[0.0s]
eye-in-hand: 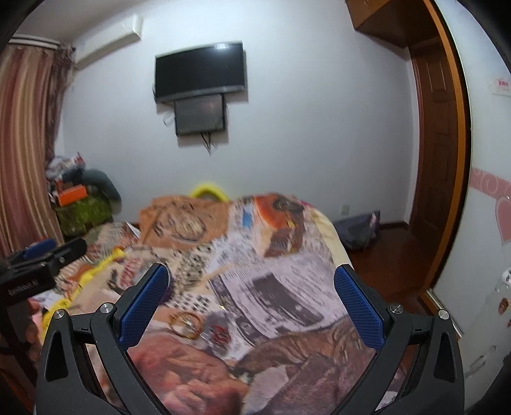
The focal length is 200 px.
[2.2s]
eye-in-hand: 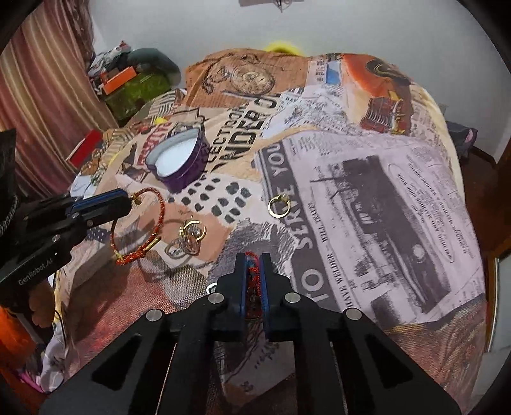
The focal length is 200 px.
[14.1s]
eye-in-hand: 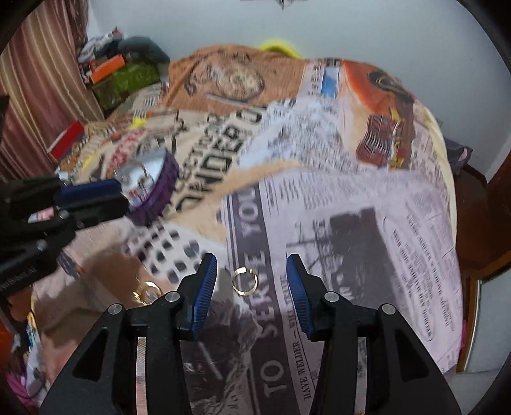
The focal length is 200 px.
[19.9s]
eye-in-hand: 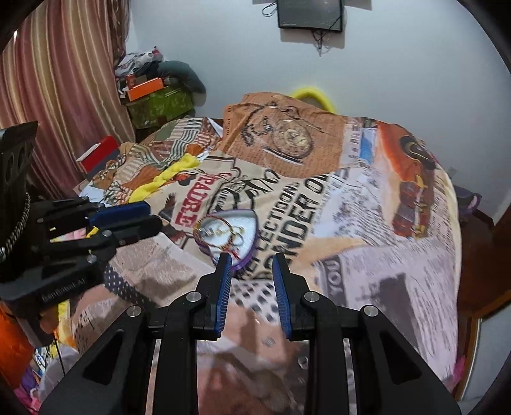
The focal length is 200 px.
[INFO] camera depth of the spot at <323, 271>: 21.5 cm
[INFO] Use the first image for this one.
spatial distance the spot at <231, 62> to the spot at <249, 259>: 143.5 cm
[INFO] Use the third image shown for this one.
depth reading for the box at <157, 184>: 20.9 cm
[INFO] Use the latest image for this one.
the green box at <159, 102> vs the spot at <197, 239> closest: the spot at <197, 239>
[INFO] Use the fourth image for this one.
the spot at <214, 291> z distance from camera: 8.2 cm
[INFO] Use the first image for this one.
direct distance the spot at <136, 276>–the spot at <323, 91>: 169.7 cm
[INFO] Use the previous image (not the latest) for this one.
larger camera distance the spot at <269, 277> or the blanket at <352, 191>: the blanket at <352, 191>
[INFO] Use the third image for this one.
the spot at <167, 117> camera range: 43.8 cm
